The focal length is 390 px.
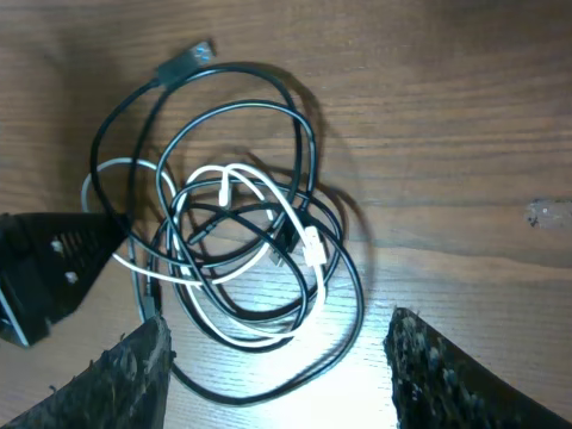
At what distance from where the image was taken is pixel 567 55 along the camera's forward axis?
0.690ft

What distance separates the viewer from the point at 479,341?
0.792 feet

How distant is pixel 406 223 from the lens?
9.58 inches

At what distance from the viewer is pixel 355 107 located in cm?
24.2

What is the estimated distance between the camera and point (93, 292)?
12.45 inches

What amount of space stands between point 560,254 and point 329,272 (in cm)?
13.2

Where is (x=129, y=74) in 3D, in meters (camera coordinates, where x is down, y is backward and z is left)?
(-0.104, -0.280, 0.116)

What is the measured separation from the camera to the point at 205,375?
29.8 centimetres

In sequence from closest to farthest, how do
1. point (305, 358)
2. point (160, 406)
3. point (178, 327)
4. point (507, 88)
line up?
point (160, 406), point (507, 88), point (305, 358), point (178, 327)

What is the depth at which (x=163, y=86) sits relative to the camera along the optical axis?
0.27m

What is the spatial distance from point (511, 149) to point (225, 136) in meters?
0.18

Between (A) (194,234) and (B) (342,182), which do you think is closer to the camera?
(B) (342,182)

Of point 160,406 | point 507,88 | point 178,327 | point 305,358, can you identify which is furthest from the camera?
point 178,327

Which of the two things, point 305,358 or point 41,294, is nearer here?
point 41,294

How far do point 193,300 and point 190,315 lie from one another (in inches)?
0.46

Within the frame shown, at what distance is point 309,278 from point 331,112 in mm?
110

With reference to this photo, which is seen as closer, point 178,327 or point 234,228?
point 234,228

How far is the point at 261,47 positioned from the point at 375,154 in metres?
0.10

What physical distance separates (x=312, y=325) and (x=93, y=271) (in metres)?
0.15

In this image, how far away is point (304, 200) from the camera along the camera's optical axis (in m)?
0.25

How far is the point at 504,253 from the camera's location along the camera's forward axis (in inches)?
9.10

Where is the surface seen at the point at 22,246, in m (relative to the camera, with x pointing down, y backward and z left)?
(0.018, -0.214, 0.152)

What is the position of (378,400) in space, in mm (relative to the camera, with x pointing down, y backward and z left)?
(126, -264, -62)
